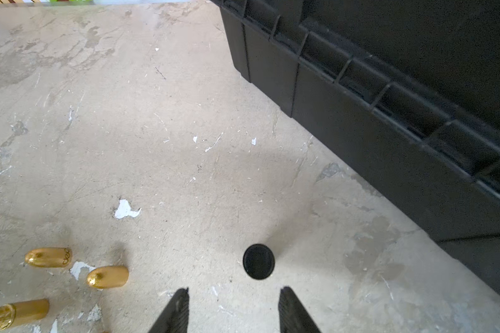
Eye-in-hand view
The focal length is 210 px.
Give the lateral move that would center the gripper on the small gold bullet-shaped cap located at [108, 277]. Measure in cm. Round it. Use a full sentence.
The side offset from the fingertips to the small gold bullet-shaped cap located at [108, 277] works out to 11 centimeters left.
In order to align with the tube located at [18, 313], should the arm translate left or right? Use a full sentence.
The tube located at [18, 313] is positioned to the gripper's left.
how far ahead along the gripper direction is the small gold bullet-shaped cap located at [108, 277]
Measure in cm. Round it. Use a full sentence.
The remaining forward travel before the fingers are even with the small gold bullet-shaped cap located at [108, 277] is 7 centimeters.
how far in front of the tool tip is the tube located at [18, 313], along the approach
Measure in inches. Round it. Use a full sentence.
The forward offset of the tube located at [18, 313] from the gripper's fingertips along the approach axis is 2 inches.
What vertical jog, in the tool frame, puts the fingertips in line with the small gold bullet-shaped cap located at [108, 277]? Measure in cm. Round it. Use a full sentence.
The up/down move of the end effector in its own frame that lines it up with the small gold bullet-shaped cap located at [108, 277] is 7 centimeters down.
